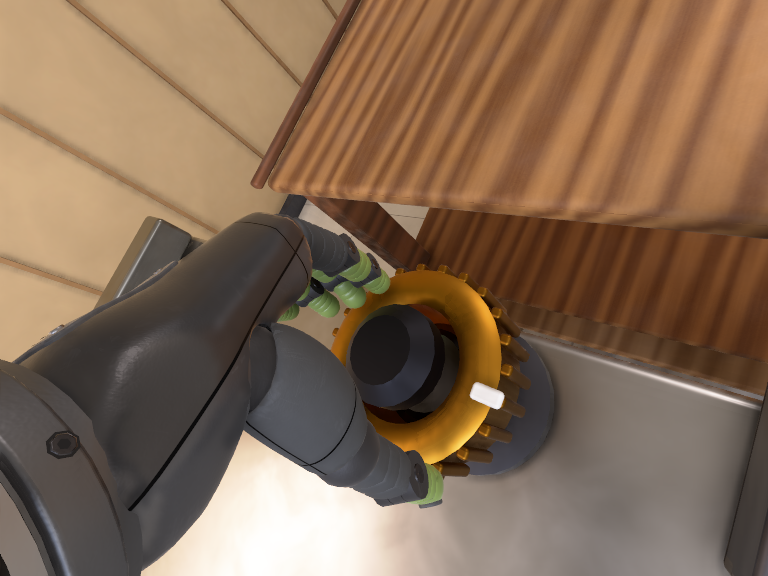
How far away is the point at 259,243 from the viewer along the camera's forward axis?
115 millimetres

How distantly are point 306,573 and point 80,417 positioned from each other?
0.334 m

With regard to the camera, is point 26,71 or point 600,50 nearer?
point 600,50

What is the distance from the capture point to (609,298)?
0.634 metres

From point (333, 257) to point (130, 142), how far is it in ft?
5.515

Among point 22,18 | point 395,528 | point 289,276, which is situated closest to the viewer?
point 289,276

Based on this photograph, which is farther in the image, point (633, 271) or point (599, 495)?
point (633, 271)

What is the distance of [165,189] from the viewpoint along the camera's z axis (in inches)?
62.46

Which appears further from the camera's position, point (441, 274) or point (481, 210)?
point (481, 210)

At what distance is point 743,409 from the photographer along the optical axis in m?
0.216

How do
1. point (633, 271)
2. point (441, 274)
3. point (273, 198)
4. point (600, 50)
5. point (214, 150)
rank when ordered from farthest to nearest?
point (273, 198) > point (214, 150) > point (633, 271) > point (600, 50) > point (441, 274)

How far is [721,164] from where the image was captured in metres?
0.274

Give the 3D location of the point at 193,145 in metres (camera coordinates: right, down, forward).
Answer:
(-0.793, -0.593, 1.630)

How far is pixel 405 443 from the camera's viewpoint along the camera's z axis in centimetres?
19.0

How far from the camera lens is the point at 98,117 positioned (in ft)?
4.527

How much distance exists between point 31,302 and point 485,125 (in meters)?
1.636

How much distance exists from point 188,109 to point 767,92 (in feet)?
5.864

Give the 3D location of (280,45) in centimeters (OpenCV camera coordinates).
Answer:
(-48.1, -112.6, 182.0)

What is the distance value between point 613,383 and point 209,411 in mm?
258

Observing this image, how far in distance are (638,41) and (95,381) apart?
18.00 inches

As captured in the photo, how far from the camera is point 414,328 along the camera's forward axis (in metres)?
0.192

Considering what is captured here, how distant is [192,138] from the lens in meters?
1.622

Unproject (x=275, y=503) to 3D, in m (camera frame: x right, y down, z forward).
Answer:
(-0.101, 0.200, 0.363)
